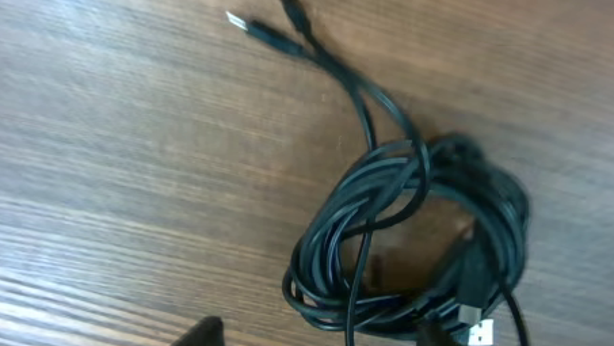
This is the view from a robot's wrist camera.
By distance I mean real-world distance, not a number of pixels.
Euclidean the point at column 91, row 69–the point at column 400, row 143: 12 cm
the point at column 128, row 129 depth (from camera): 18 cm
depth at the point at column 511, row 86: 17 cm
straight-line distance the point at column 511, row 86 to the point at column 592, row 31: 4 cm
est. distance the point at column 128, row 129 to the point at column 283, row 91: 6 cm
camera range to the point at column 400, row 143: 18 cm
